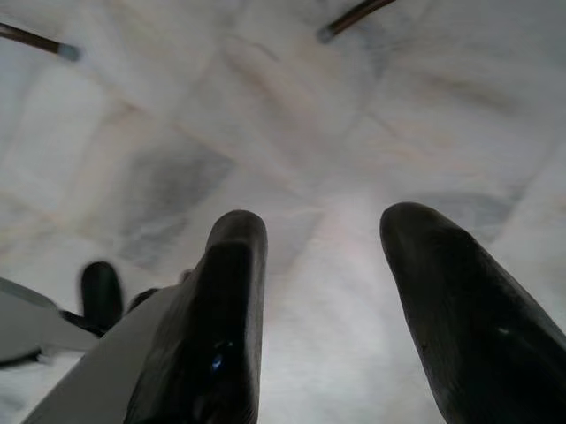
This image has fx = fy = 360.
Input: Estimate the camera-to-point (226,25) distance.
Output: Approx. 65.6 cm
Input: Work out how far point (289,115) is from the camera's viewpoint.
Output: Approx. 64.3 cm
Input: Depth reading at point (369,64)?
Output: Approx. 64.5 cm
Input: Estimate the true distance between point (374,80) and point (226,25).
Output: Approx. 28.9 cm
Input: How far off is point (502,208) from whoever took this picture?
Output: Approx. 63.5 cm
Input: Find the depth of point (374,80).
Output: Approx. 64.4 cm
